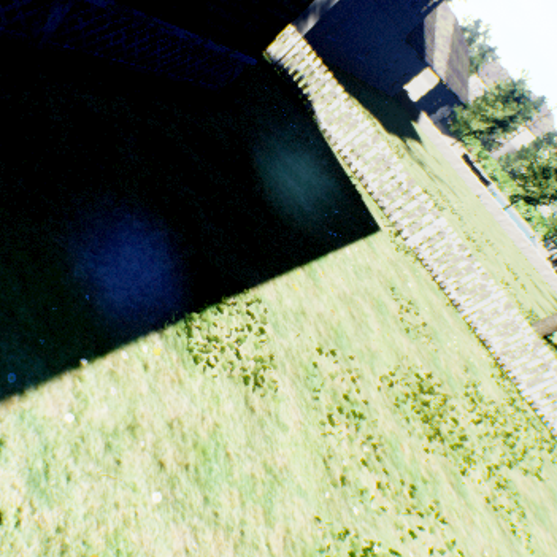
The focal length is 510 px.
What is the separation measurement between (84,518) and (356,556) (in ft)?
10.4

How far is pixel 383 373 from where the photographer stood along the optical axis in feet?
29.6

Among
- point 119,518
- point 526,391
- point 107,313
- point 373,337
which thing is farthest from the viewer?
point 526,391

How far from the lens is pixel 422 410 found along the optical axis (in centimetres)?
932

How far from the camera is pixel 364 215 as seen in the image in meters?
13.8

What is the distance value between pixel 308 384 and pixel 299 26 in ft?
63.2

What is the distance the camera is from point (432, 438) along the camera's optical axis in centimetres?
907

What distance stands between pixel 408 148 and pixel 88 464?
27.5 meters

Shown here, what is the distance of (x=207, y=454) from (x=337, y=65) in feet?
85.9

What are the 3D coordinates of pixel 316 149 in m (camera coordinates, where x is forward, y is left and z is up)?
(14.04, -1.02, 3.65)

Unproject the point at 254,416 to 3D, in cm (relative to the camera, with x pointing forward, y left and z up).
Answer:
(582, 30, -148)

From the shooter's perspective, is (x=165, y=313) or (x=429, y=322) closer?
(x=165, y=313)

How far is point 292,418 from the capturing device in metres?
6.36

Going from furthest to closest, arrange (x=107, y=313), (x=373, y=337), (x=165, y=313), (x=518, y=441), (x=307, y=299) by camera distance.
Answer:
(x=518, y=441)
(x=373, y=337)
(x=307, y=299)
(x=165, y=313)
(x=107, y=313)

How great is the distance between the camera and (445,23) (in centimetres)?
4660

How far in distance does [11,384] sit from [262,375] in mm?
3068

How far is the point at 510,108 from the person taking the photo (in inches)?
1540

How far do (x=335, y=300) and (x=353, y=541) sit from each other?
4.12 m

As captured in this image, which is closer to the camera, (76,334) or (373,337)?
(76,334)

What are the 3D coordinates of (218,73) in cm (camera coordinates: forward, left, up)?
(1072, 136, 457)

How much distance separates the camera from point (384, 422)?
8.09 m

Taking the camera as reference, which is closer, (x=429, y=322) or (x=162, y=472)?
(x=162, y=472)

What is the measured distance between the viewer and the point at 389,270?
12.7 meters
